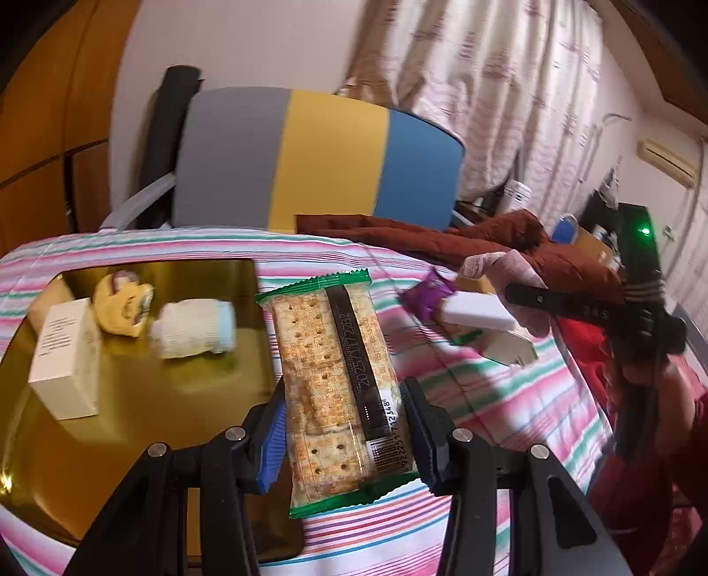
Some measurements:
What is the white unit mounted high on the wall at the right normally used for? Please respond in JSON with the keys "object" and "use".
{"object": "air conditioner", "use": "cooling the air in a room"}

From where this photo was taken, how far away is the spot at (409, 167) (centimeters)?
94.8 cm

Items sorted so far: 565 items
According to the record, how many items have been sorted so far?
565 items.

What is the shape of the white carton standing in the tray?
A rectangular box.

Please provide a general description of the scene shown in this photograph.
The photograph shows a gripper holding a clear packet of crackers with green ends above a table covered with a striped cloth. A shiny gold tray containing several small items rests on the left, and other packages lie farther back on the table. A chair with a grey, yellow and blue backrest stands behind the table, and a person on the right holds a black device with a green light.

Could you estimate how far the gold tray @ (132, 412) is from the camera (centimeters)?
16.1 cm

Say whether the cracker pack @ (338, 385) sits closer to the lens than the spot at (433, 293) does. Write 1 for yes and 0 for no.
1

